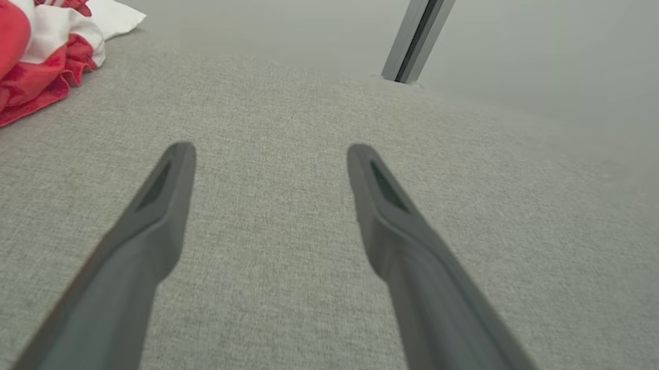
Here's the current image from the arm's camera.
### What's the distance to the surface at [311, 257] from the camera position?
219 millimetres

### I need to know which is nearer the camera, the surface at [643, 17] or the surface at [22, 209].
the surface at [22, 209]

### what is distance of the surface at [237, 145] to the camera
268 millimetres

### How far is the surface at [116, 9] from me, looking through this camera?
389 millimetres

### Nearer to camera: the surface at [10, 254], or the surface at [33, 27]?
the surface at [10, 254]

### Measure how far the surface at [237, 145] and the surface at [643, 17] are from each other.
790 millimetres

